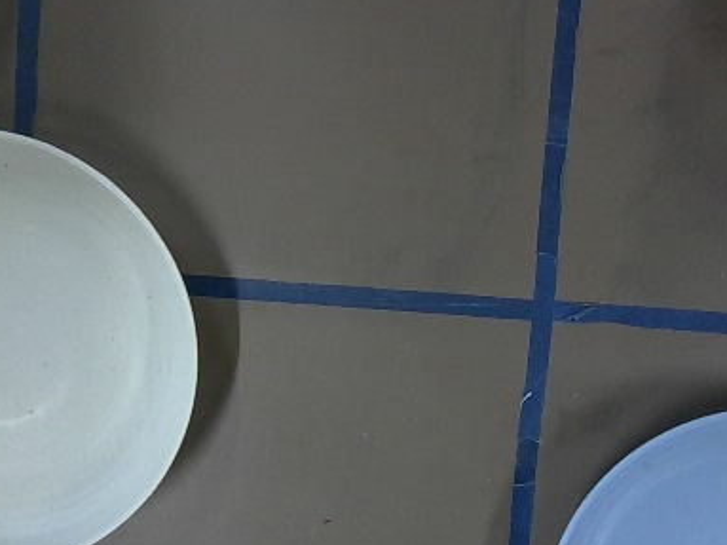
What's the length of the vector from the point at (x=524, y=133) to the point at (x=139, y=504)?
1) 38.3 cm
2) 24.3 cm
2
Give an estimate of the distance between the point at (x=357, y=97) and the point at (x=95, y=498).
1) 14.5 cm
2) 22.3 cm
2
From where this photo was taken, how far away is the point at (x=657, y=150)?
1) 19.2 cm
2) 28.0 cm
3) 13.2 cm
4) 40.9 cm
4
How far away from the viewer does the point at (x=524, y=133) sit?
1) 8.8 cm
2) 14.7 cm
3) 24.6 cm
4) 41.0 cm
4
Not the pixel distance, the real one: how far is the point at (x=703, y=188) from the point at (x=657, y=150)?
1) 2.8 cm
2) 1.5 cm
1
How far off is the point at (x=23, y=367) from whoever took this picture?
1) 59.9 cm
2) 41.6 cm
2
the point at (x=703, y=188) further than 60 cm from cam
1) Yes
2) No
2
